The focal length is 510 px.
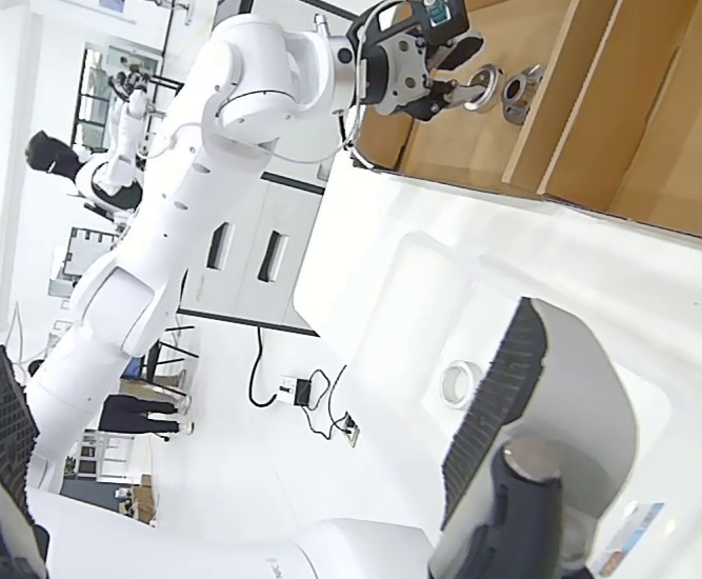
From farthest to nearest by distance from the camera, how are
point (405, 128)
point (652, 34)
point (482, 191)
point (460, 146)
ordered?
point (405, 128)
point (460, 146)
point (482, 191)
point (652, 34)

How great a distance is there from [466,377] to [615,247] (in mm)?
179

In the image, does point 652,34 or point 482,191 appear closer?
point 652,34

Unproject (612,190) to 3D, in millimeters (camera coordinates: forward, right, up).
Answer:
(427, 200, 77)

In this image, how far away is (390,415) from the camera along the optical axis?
63.2 centimetres

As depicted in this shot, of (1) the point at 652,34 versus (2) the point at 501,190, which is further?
(2) the point at 501,190

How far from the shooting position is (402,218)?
692mm

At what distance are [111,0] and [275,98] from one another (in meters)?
6.246

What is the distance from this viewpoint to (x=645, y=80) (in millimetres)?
405

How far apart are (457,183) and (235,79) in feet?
0.873

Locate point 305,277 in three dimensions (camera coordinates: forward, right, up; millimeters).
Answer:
(931, -96, 19)

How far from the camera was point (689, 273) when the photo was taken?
14.48 inches

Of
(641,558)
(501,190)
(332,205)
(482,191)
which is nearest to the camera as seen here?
(641,558)

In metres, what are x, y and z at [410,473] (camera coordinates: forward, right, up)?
(0.572, 0.062, -0.209)

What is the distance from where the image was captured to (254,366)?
3.310m

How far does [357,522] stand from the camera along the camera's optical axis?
0.565 meters

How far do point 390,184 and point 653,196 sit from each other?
1.232 ft

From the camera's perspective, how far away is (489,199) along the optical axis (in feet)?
1.813

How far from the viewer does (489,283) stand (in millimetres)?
531

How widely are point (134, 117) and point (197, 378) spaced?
9.779 feet

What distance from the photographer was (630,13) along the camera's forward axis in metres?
0.380

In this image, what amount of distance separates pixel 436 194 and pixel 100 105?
19.338ft

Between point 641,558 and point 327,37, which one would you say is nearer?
point 641,558
